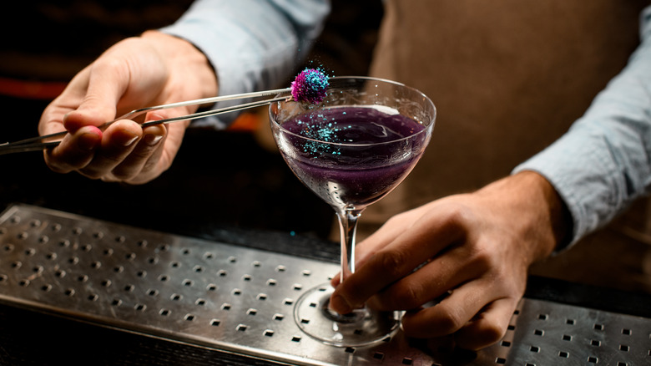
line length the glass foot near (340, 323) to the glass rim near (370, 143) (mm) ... 120
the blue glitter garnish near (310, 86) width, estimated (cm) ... 2.4
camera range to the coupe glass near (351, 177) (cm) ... 46.6
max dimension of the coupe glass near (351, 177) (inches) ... 6.4
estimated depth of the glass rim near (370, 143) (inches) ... 19.0
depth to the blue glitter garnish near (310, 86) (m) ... 0.489
